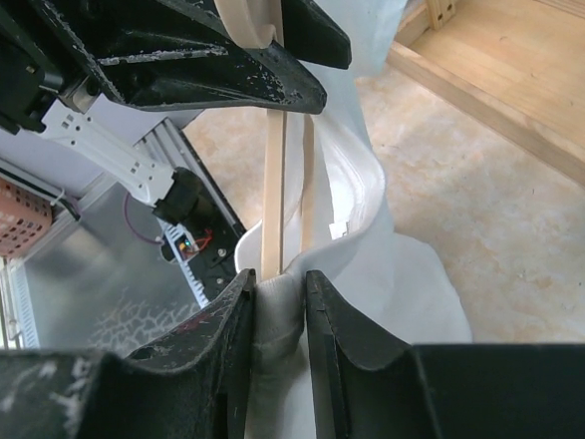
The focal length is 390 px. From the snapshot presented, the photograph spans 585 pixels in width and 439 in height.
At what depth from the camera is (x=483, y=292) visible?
0.504 metres

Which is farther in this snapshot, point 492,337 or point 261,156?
point 261,156

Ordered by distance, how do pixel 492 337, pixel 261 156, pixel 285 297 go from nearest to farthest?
pixel 285 297 < pixel 492 337 < pixel 261 156

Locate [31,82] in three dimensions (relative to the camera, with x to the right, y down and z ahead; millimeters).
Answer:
(-277, -145, 409)

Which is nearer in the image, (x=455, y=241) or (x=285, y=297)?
(x=285, y=297)

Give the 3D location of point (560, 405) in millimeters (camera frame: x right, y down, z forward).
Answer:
(22, 15, 32)

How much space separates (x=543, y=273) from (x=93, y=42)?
21.14 inches

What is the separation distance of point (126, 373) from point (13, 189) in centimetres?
98.5

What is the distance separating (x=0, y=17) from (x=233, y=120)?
69.9cm

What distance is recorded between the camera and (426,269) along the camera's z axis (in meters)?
0.530

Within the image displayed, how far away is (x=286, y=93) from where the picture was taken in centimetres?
13.2

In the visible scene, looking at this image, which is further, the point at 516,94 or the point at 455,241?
the point at 516,94

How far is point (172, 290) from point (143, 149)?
1.204 feet

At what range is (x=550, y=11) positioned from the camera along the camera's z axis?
61.5 cm

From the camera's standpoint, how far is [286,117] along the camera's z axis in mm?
153

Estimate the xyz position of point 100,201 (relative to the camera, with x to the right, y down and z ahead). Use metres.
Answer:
(-0.433, -0.041, 0.873)

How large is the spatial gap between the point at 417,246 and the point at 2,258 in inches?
37.43

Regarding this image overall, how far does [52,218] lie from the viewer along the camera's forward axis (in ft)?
2.958

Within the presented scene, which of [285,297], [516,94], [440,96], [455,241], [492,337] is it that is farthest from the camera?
[440,96]

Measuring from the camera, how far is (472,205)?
0.553 meters

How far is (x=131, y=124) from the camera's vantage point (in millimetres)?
868

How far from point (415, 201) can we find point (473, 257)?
4.65 inches

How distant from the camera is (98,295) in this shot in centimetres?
76.2
